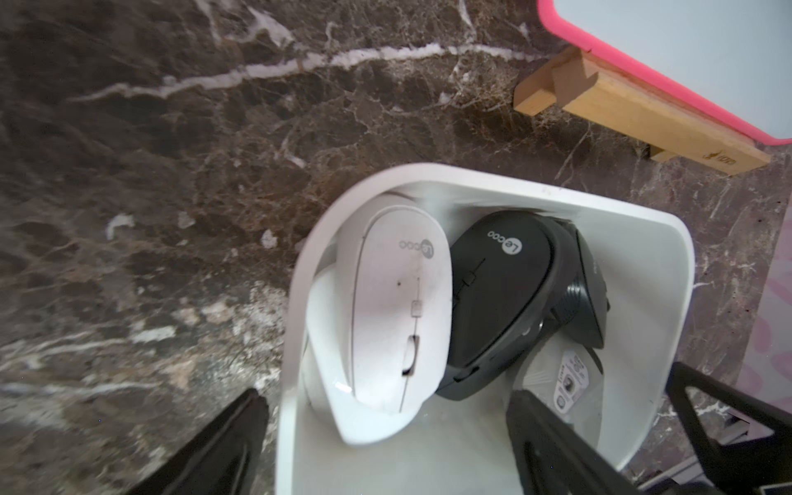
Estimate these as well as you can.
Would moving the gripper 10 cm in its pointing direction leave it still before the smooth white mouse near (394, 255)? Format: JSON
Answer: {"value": false}
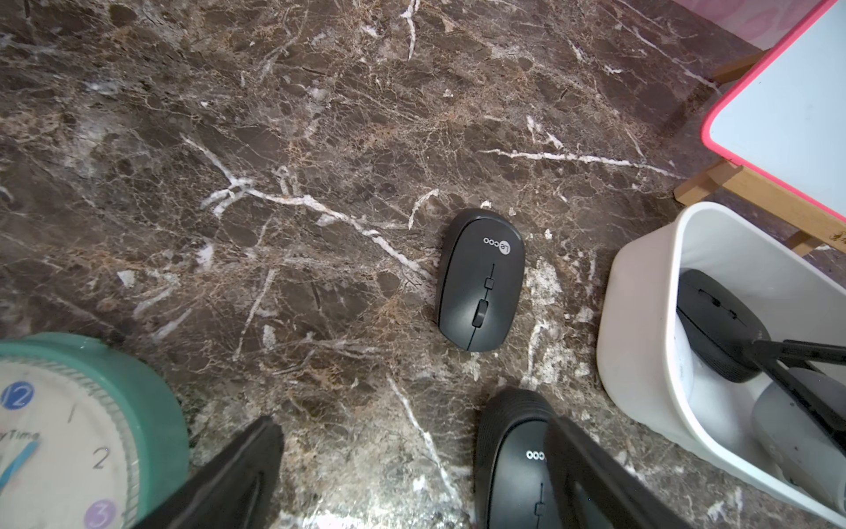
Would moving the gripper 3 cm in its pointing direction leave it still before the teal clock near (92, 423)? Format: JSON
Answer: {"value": false}
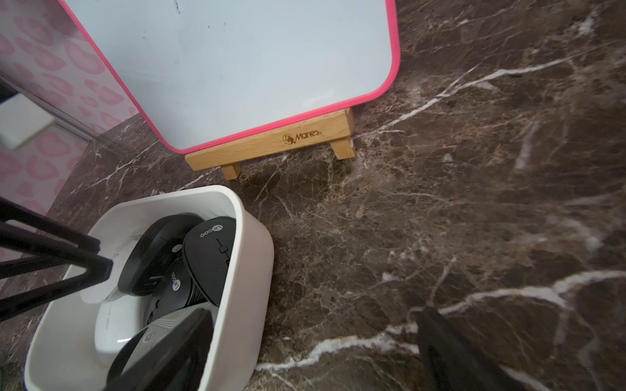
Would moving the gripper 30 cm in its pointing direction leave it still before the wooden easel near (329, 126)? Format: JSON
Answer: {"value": false}
